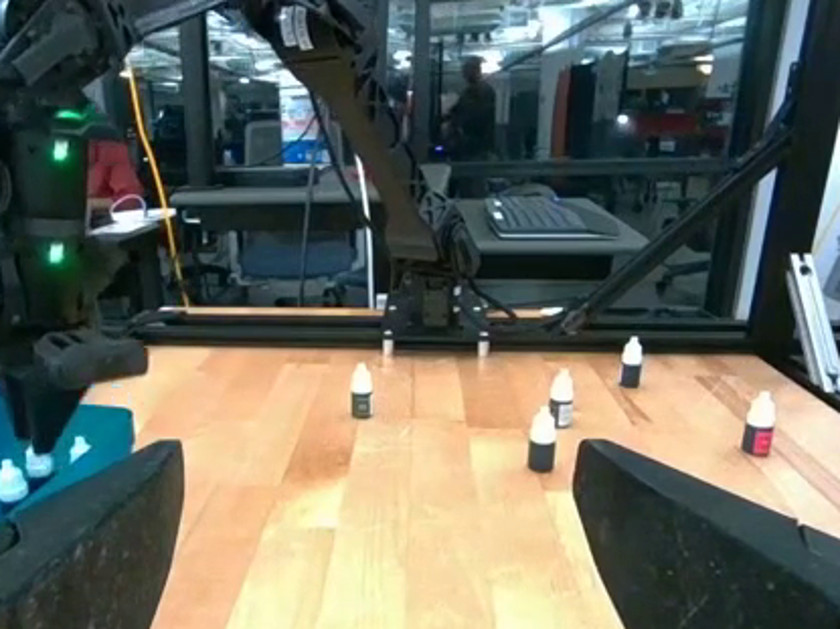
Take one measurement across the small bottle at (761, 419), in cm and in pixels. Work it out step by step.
Actual size ≈ 5.1 cm
Edges: (754, 456), (767, 392)
Apparent size = √((767 - 754)² + (456 - 392)²) = 65 px
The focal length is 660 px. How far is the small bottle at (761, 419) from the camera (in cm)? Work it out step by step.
Distance = focal length × actual size / apparent size = 660 × 5.1 / 65 = 51.8 cm
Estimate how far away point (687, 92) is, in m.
2.730
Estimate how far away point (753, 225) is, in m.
0.790
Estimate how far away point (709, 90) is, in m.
2.723
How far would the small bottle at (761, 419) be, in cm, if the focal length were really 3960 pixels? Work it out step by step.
Distance = focal length × actual size / apparent size = 3960 × 5.1 / 65 = 310.7 cm
